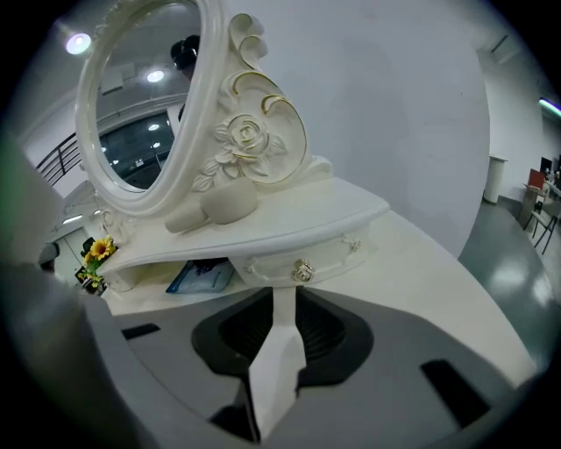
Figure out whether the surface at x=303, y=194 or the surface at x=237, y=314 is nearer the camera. the surface at x=237, y=314
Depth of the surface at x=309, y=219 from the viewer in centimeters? ~11.8 cm
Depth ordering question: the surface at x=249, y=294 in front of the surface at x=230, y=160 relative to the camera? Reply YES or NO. YES
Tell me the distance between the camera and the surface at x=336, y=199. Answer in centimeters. ~13.8 cm
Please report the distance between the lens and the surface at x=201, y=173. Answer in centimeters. ~20.1 cm
